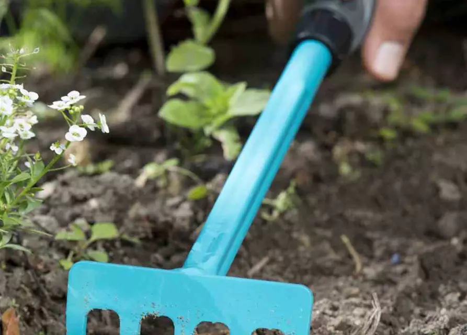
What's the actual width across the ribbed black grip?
That'd be about 3.3 centimeters.
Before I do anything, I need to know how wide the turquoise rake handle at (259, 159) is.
Probably around 2.0 centimeters.
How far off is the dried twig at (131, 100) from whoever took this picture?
About 66.2 centimeters from the camera.
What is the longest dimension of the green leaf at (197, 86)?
About 3.2 centimeters.
